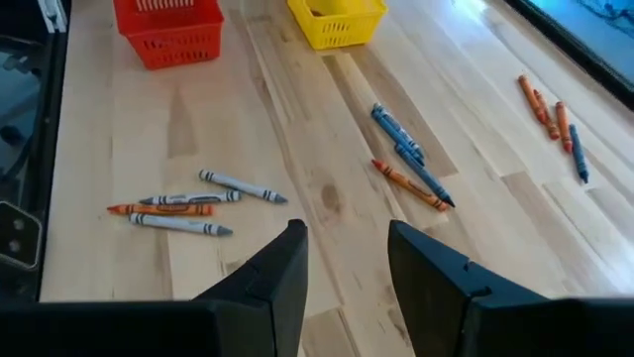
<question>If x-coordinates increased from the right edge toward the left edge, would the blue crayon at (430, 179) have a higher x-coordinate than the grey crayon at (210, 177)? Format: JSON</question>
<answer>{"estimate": "no"}</answer>
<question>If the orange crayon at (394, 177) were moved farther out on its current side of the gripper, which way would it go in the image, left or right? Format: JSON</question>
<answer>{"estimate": "right"}</answer>
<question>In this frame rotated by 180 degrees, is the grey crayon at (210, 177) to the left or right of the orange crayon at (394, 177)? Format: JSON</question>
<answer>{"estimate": "right"}</answer>
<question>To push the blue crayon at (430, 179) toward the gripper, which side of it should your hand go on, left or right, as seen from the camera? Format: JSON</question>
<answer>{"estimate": "right"}</answer>
